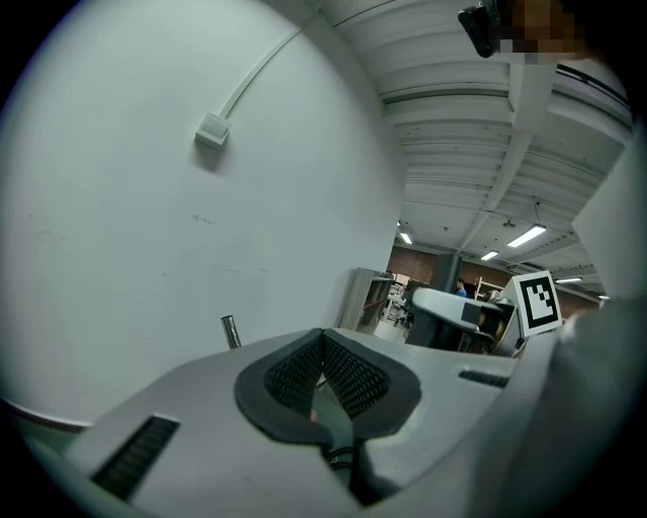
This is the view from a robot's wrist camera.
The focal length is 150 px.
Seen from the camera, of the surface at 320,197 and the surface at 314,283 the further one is the surface at 314,283.
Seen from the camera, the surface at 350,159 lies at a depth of 34.1 inches.
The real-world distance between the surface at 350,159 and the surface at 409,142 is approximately 51.9 inches.
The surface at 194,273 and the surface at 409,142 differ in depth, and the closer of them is the surface at 194,273.
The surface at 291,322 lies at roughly 31.7 inches from the camera.
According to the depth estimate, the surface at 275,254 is 25.2 inches from the camera.
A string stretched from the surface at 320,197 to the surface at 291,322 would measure 27.3 inches.
